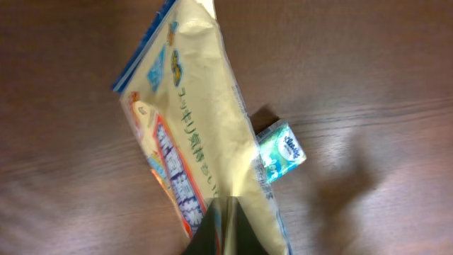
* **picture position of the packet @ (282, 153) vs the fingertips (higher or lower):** higher
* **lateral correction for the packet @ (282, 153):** right
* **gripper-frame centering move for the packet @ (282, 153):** right: 6.3 cm, down: 7.0 cm
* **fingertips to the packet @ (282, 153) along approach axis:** 15.3 cm
